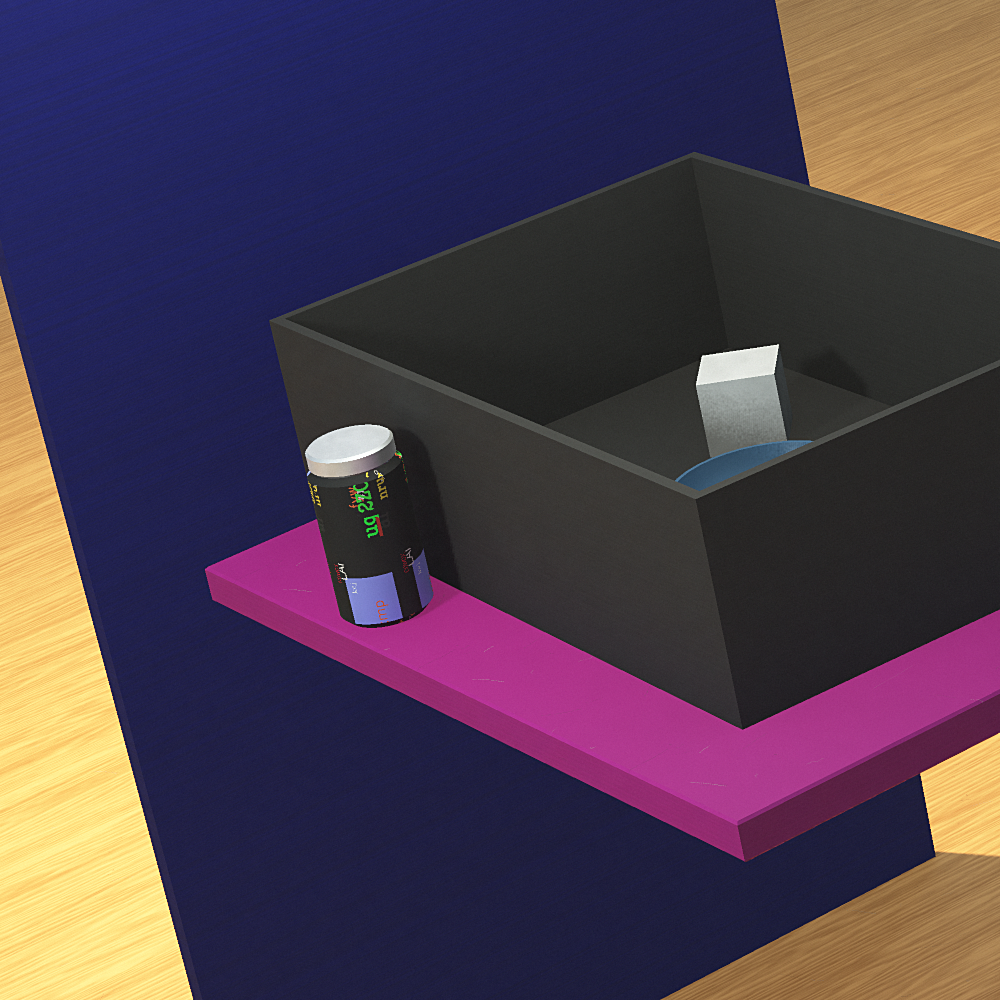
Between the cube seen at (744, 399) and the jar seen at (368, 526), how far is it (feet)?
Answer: 1.1 feet
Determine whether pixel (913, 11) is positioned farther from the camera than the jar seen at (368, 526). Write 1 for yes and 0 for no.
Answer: 1
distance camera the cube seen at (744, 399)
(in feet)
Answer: 10.7 feet
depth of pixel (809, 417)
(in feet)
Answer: 10.8 feet
